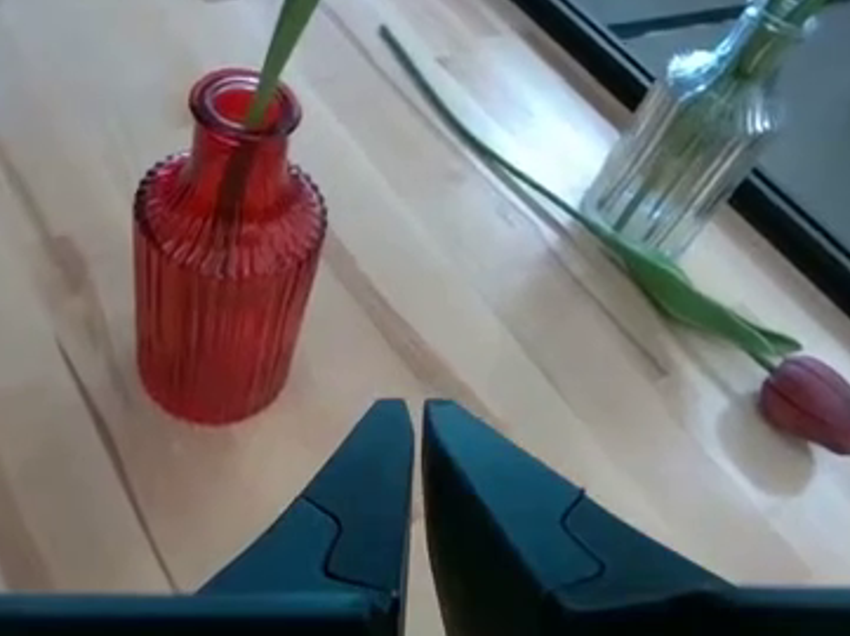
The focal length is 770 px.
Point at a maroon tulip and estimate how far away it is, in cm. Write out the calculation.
Pixel: (815, 401)
Opposite edges: (795, 436), (843, 377)
Apparent span = sqrt((843 - 795)**2 + (436 - 377)**2) = 76 px
True span ~ 3.1 cm
Distance from the camera = focal length * true span / apparent span = 770 * 3.1 / 76 = 31.4 cm
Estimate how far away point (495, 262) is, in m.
0.366
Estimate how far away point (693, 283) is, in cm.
35.5
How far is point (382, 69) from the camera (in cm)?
44.2
